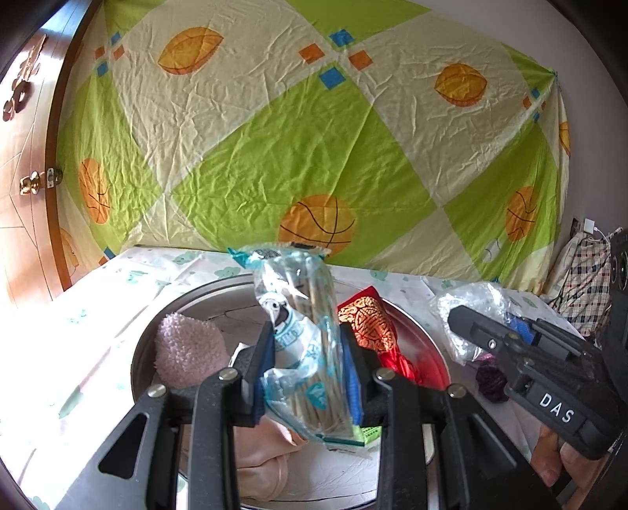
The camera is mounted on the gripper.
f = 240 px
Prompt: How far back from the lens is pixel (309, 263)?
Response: About 12.1cm

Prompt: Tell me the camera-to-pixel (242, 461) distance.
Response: About 11.7cm

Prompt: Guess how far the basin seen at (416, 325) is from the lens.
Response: About 22.2cm

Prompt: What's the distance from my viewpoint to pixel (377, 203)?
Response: About 42.6cm

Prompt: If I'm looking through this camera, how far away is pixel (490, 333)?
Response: About 10.3cm

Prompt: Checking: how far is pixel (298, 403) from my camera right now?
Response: About 8.3cm

